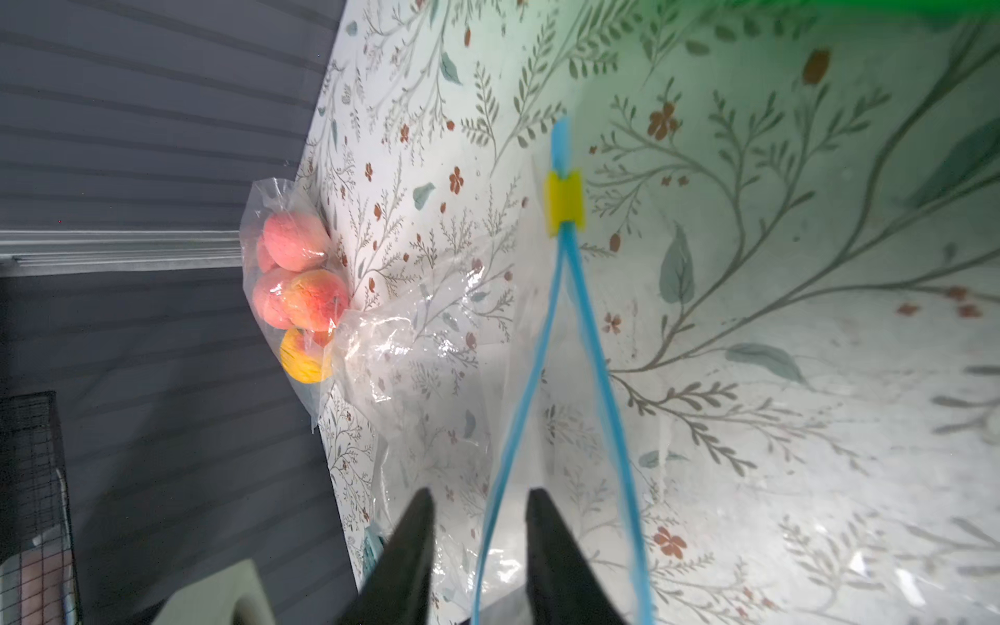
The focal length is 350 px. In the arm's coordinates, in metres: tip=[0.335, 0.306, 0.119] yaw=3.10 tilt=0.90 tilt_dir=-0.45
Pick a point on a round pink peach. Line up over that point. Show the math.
Round pink peach: pixel (297, 239)
Spot straight below the gripper: (659, 399)
Offset right in the picture ≈ -0.381 m
Offset up in the picture ≈ 0.074 m
Picture right, in the arm's axes = (cos(yaw), sin(yaw)) = (cos(3.10), sin(3.10)) = (-0.999, 0.042)
Picture up, in the arm's axes = (-sin(yaw), cos(yaw)) = (-0.042, -0.999)
Move = offset right · picture right + offset up · picture up = -0.381 · (-0.999, 0.042) + 0.074 · (-0.042, -0.999) = (0.378, -0.090) m
Goal = tip + move = (0.335, 0.306) + (0.378, -0.090) = (0.713, 0.216) m
Length of the move = √(0.378² + (-0.090)²) = 0.389 m
Already lined up (within 0.02 m)? 0.389 ≥ 0.02, so no
